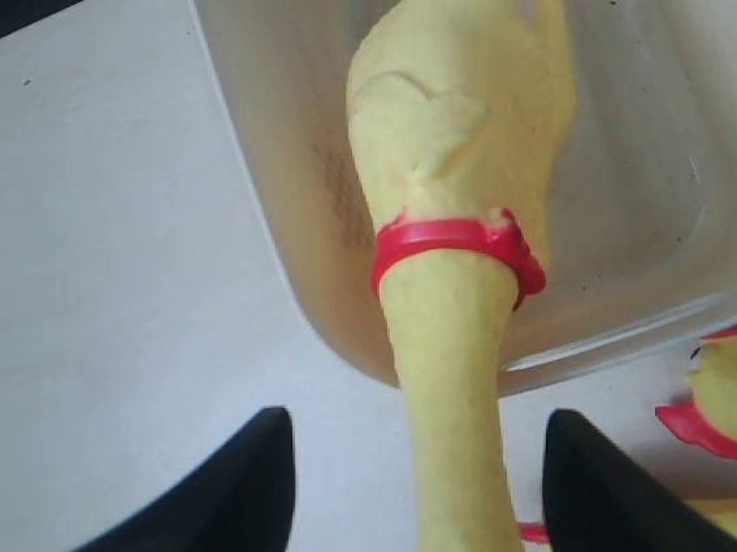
- Camera-to-yellow rubber chicken near (460, 91) range?
- 169 mm
- alignment move for the yellow rubber chicken near (460, 91)?
- 11 mm to the right; 60 mm up
